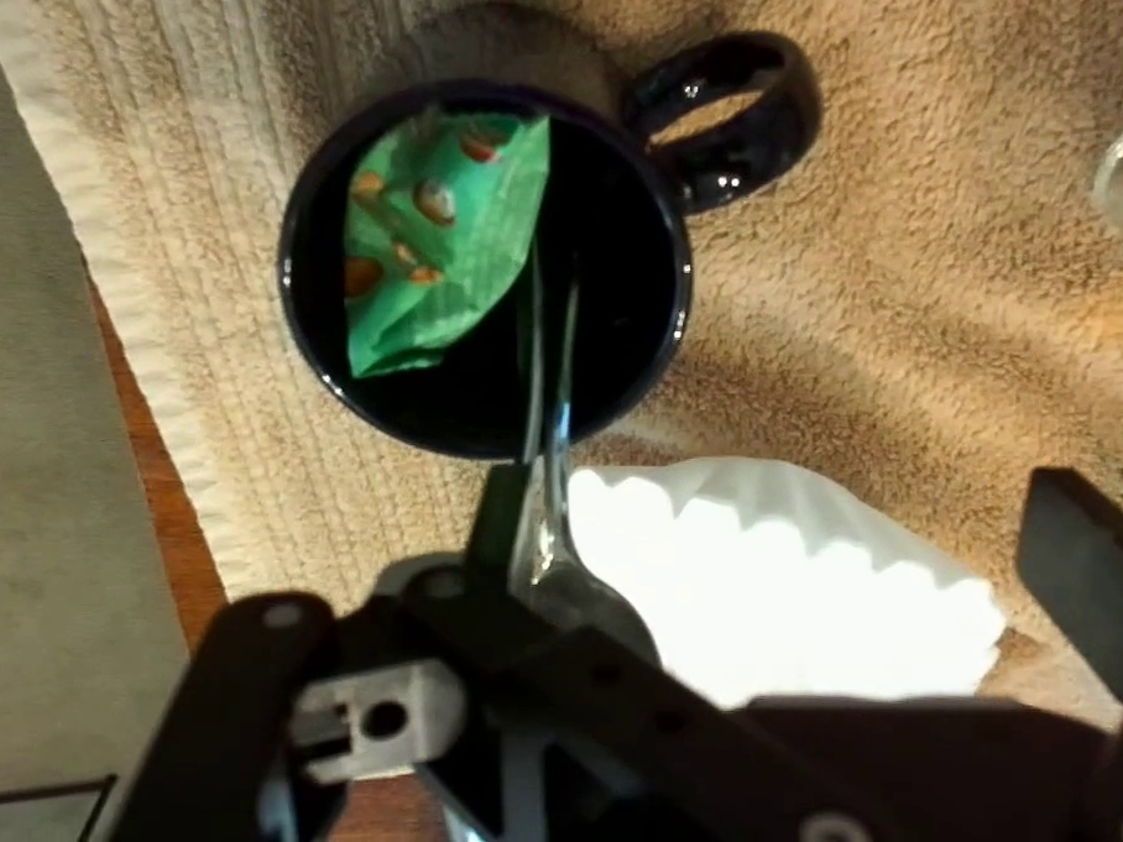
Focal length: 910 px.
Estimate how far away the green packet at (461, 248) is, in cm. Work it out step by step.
Real size ≈ 3.8 cm
Opposite edges: (344, 238), (527, 255)
Size in the image = √((527 - 344)² + (255 - 238)²) = 184 px
Depth = focal length · real size / size in the image = 910 · 3.8 / 184 = 18.8 cm
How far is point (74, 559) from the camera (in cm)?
129.5
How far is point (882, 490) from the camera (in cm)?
31.6
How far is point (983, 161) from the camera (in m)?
0.269
